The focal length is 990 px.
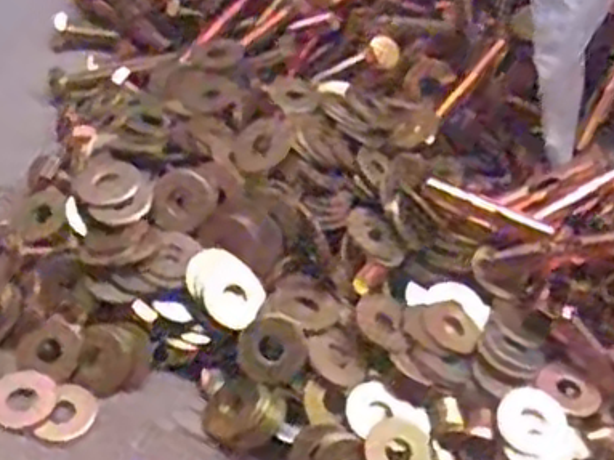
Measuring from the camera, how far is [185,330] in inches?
12.35

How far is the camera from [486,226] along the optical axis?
1.135ft

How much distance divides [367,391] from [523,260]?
0.244 feet

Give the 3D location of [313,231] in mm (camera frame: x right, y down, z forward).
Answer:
(2, 1, 330)

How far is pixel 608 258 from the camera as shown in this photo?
0.329 meters

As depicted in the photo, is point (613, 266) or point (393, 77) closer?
point (613, 266)

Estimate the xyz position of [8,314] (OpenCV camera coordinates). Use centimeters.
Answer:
(-9.6, 2.7, 31.8)

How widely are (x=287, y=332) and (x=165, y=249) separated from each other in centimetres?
4.8

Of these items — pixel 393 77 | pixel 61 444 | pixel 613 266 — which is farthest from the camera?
pixel 393 77

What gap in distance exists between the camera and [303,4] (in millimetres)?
399

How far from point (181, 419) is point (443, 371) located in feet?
0.273

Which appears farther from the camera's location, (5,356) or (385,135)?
(385,135)

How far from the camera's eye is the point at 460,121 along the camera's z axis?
0.373 meters

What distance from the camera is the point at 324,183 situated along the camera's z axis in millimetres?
339

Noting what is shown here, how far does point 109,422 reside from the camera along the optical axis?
302 millimetres

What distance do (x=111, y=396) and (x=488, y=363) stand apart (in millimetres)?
119

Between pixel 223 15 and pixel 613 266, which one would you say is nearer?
pixel 613 266

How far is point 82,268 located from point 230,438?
0.241ft

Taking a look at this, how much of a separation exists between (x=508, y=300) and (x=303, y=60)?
0.406 ft

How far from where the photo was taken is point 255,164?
0.336 metres

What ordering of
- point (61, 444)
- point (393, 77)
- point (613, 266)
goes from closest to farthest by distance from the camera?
point (61, 444) → point (613, 266) → point (393, 77)

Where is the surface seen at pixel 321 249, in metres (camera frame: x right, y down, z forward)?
(0.005, 0.006, 0.329)

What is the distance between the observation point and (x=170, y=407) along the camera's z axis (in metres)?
0.307
